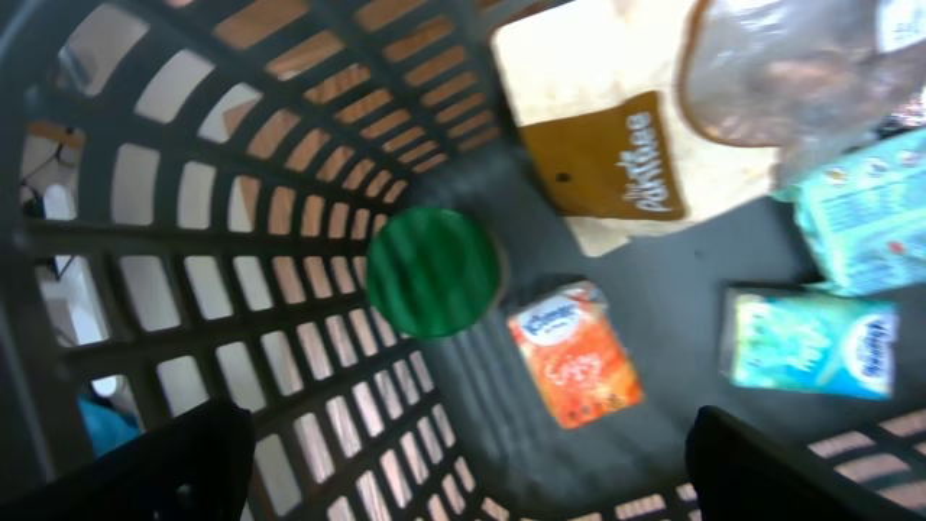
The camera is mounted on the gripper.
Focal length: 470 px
[request] A curtain drawn sideways across the camera's view hides the beige pouch sooner than the lid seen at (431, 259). Was it drawn from the right or left? Format: JSON
[reply] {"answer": "right"}
[request] Pick the item nearer the photo's left edge: the lid or the beige pouch? Format: JSON
[reply] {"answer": "the lid"}
[request] In the camera image, which side of the teal packet seen at (808, 340), right or left, is the one nearer the gripper? Format: JSON
[reply] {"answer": "left"}
[request] Sweeping your eyes across from the left edge, would the teal packet seen at (808, 340) be seen before or after the midpoint? Format: JSON
[reply] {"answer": "after"}
